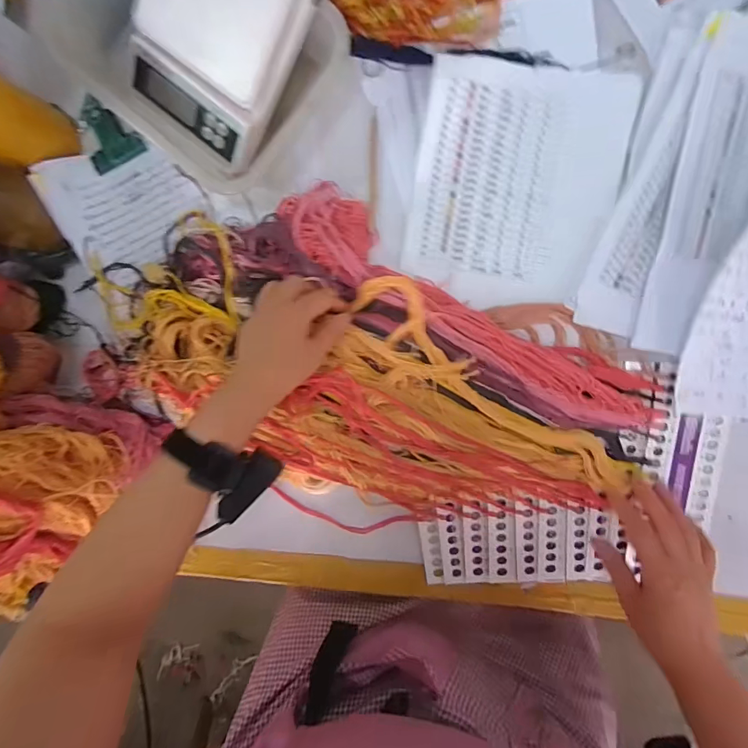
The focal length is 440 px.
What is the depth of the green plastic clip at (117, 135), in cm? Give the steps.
Opposite edges: (86, 94), (124, 163)
Real size ≈ 8.9 cm
Size in pixels = sqrt((124 - 86)^2 + (163 - 94)^2) = 79 px
Distance from the camera = focal length * real size / size in pixels = 440 * 8.9 / 79 = 49.6 cm
